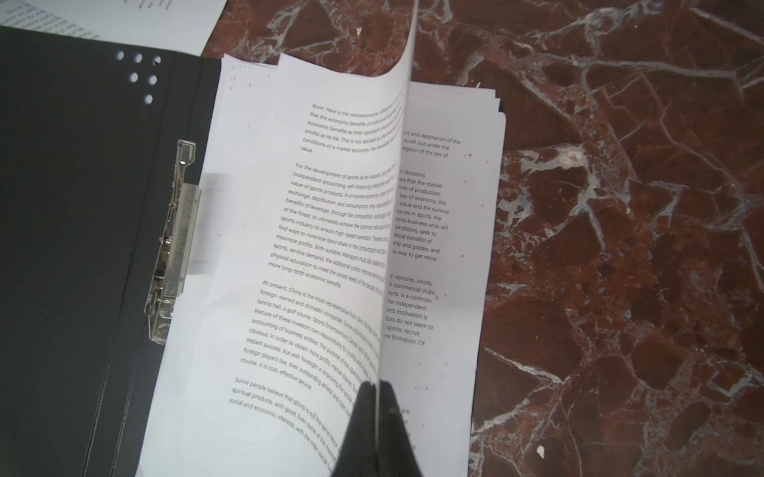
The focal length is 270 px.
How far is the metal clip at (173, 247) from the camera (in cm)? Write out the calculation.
True size ≈ 13.4 cm
Edges: (155, 341), (194, 143)
Size in the image = √((194 − 155)² + (341 − 143)²) = 202 px
Distance = focal length × true size ÷ size in the image = 270 × 13.4 ÷ 202 = 17.9 cm
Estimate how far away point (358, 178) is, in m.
0.198
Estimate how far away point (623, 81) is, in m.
0.209
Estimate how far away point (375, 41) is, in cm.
21.2
